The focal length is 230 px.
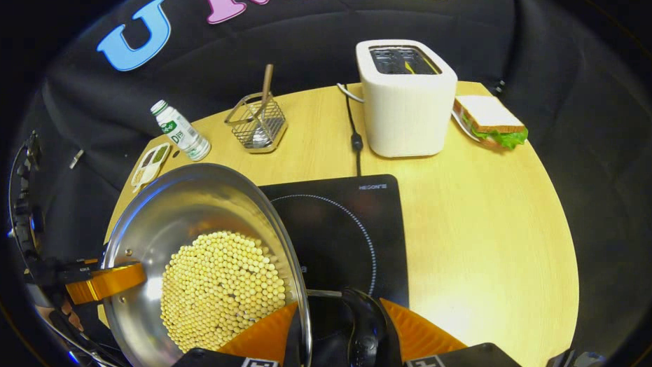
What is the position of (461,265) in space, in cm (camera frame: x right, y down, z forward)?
(17.3, 11.5, 22.9)

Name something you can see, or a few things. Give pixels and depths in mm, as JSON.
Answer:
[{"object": "induction cooktop", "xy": [344, 228], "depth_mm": 254}]

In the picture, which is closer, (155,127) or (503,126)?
(503,126)

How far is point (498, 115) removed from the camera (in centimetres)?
29.9

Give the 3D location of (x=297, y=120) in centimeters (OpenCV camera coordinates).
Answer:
(-6.5, -16.5, 50.0)

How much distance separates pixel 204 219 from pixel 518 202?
0.425m

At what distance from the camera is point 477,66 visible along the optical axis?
53.7 cm

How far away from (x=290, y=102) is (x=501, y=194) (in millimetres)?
534

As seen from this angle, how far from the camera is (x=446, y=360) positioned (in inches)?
1.88

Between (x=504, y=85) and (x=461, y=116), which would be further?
(x=504, y=85)

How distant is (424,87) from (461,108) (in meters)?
0.186

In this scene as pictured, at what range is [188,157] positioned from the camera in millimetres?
505

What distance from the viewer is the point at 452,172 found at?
1.032 feet

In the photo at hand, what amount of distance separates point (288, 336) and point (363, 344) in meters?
0.036

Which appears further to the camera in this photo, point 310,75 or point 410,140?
point 310,75

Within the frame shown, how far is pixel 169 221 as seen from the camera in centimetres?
20.4

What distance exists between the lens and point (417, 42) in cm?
31.1

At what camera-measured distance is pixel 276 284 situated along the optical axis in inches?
6.33
